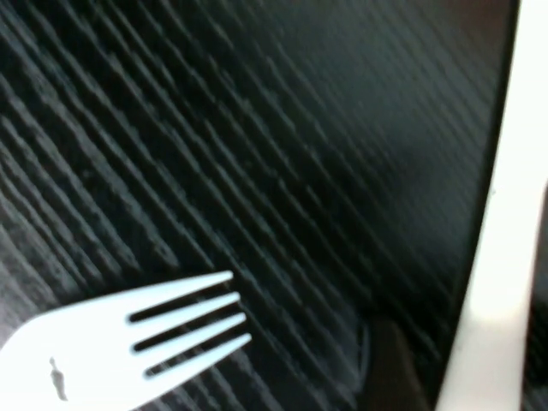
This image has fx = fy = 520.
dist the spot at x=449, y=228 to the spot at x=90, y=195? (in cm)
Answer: It comes to 8.3 cm.
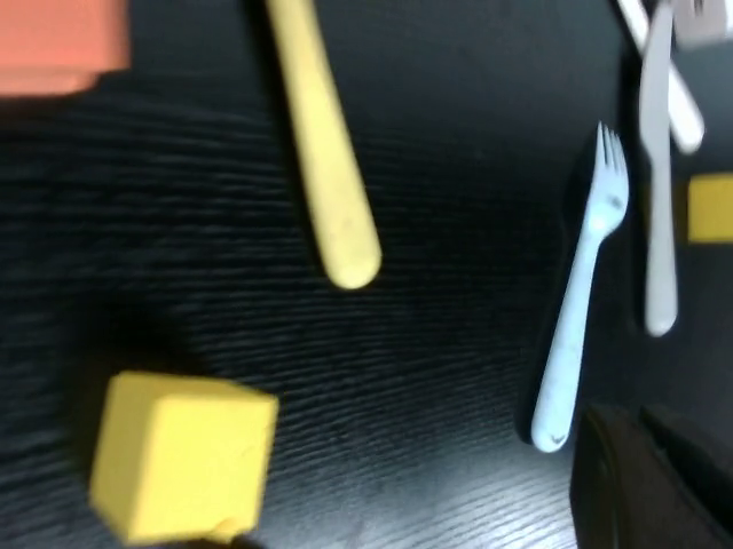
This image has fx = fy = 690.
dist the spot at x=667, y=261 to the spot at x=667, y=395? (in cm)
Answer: It comes to 7.9 cm.
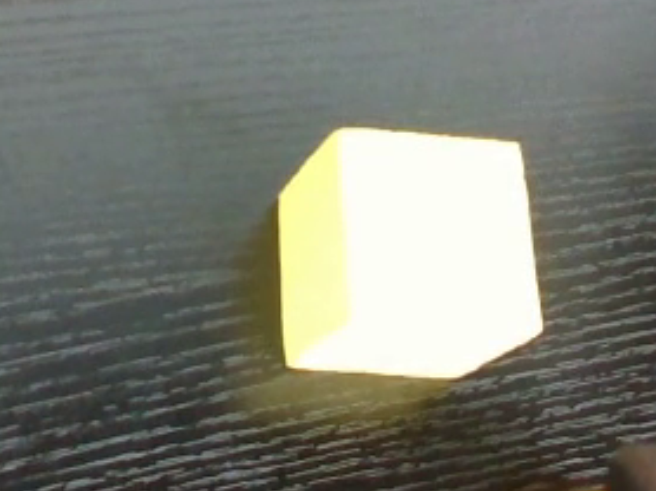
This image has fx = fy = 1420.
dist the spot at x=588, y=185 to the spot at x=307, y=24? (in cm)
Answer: It comes to 7.1 cm.
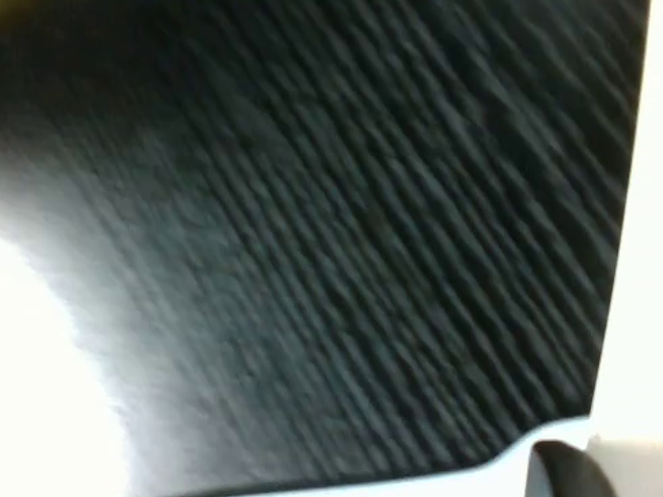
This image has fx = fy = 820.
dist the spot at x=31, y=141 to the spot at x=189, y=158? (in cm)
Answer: It comes to 4.4 cm.
